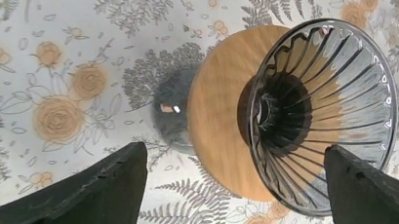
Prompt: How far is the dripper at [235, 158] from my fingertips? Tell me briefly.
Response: Around 96 millimetres to the dripper at [235, 158].

